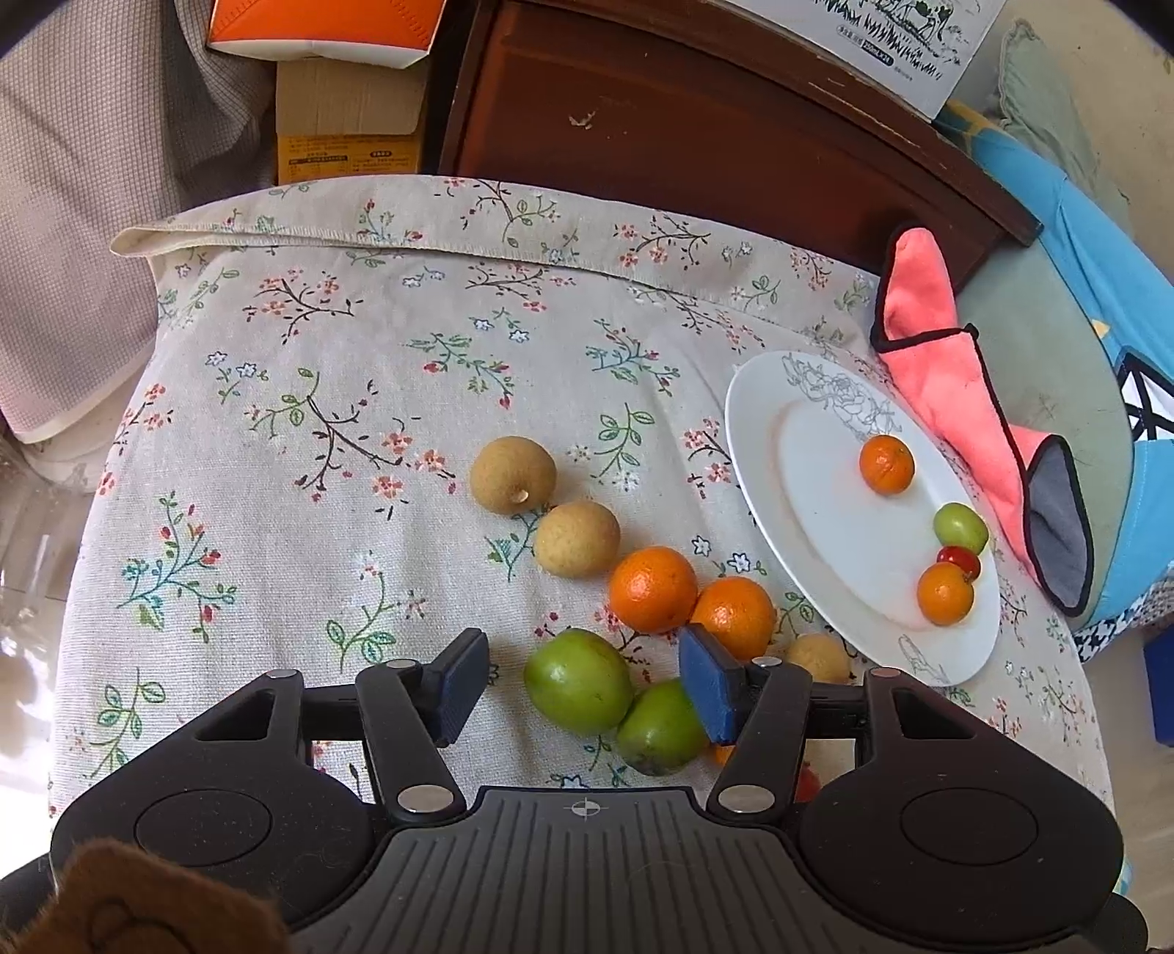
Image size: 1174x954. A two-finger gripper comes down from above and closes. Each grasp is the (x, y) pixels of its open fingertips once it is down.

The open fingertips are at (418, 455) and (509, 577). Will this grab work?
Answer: No

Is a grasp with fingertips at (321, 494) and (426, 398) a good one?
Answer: No

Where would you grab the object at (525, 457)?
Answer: [[462, 545], [549, 440]]

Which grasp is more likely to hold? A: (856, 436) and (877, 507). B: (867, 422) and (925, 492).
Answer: A

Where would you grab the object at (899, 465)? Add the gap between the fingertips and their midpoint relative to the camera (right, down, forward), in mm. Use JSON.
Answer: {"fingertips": [[846, 436], [907, 513]], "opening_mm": 56, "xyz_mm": [160, -18, 275]}

